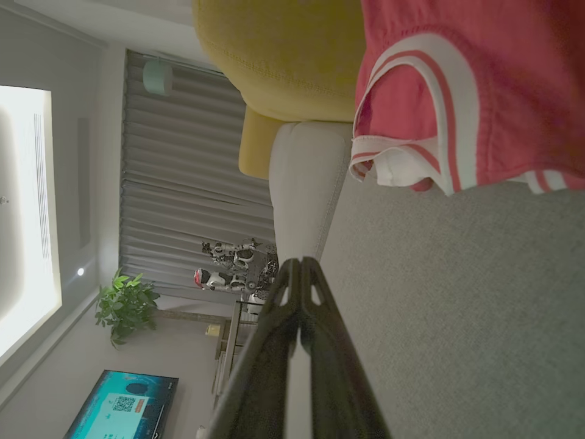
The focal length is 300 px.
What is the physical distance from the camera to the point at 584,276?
0.116 metres

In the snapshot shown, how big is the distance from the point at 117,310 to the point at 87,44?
280.9 cm

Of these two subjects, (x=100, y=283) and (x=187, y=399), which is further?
(x=100, y=283)

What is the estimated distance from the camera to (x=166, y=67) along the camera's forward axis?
296.3 cm

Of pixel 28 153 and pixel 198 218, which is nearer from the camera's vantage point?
pixel 28 153

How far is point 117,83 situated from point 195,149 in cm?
104.8

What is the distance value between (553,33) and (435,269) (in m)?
0.135

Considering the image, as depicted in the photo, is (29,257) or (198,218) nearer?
(29,257)

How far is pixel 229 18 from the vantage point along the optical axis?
0.503m

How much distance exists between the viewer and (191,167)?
3.816 m

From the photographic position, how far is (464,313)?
0.168m

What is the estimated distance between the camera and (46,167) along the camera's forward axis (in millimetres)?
2809

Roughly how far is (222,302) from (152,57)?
3.200 m

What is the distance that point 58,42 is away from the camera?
2736 mm

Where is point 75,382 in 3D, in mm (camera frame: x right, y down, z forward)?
(-2066, 1549, 2712)

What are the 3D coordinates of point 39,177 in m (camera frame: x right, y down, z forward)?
(-2.380, -0.399, 2.832)

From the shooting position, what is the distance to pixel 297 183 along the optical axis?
94.3 cm

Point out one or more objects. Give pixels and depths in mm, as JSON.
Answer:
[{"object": "garment", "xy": [479, 104], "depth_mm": 126}]
